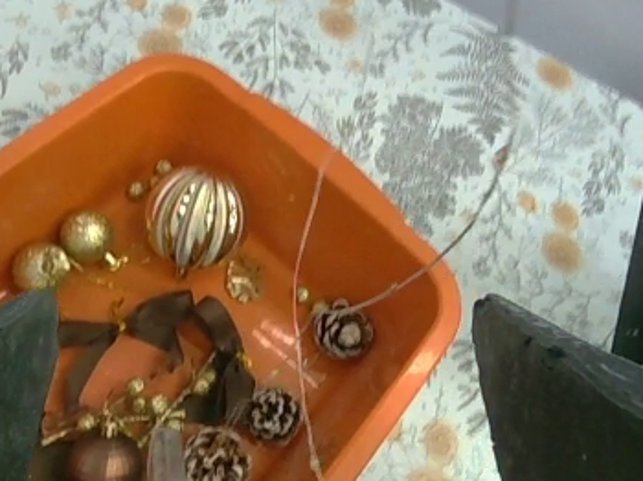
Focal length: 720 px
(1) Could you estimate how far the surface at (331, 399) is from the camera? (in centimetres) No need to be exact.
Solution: 50 centimetres
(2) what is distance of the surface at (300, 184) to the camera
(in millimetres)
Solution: 502 millimetres
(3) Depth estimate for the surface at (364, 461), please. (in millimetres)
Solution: 406 millimetres
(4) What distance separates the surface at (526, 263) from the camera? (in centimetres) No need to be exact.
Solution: 64 centimetres
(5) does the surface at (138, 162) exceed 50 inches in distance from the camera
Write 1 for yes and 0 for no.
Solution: 0
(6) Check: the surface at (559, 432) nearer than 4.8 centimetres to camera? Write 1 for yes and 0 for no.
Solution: 0
